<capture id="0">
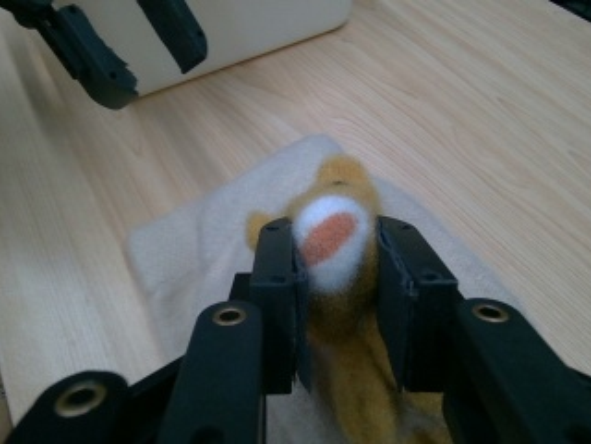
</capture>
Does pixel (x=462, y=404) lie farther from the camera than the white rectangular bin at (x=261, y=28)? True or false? false
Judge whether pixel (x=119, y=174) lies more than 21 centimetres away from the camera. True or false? true
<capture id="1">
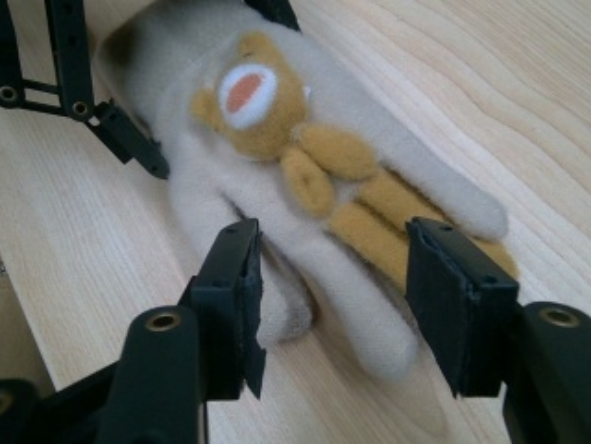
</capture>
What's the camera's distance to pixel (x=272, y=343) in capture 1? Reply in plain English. Looks like 15.8 centimetres.
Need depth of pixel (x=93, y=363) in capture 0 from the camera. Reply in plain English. 22.4 centimetres from the camera.
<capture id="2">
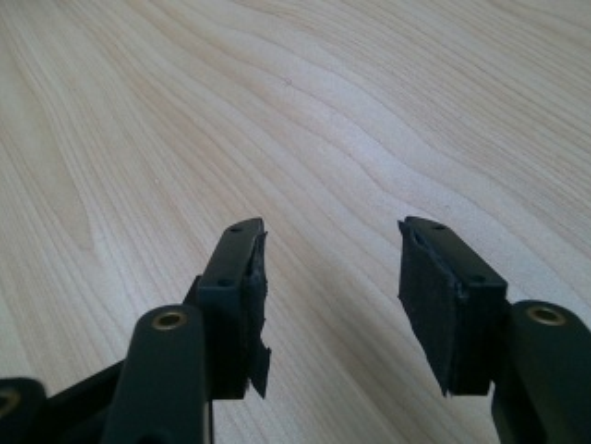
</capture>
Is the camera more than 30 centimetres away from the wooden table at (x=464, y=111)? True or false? false
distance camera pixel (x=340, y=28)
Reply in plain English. I'd estimate 19.5 centimetres.
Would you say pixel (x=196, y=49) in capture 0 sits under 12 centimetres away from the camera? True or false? false
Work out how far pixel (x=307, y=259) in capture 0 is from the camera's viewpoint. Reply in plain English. Roughly 9.2 centimetres from the viewpoint.
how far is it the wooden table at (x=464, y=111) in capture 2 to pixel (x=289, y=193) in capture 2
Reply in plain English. Close to 8.1 centimetres.
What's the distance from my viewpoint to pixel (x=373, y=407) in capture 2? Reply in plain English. Looks like 12.7 centimetres.
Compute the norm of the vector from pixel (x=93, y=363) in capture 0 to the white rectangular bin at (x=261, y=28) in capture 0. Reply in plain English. Around 29.8 centimetres.
